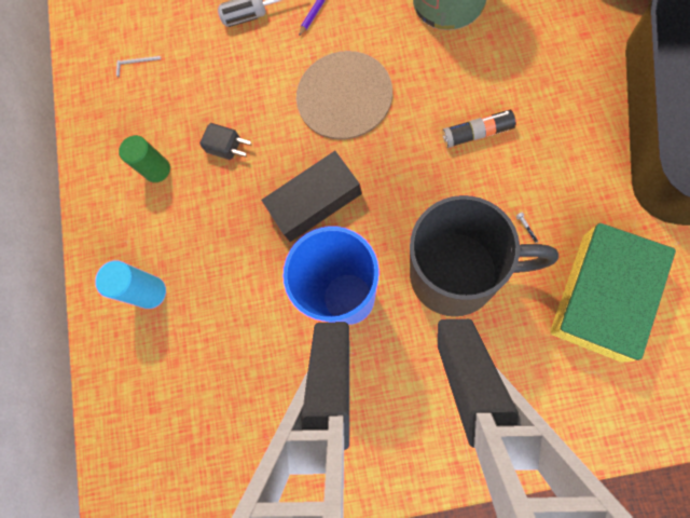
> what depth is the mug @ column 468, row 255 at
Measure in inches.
17.7
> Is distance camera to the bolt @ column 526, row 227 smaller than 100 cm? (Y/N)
Y
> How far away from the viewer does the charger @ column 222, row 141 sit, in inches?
19.3
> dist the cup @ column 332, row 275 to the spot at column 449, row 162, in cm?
15.5
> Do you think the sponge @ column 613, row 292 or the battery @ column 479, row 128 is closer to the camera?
sponge
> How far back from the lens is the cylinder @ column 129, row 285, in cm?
41.9
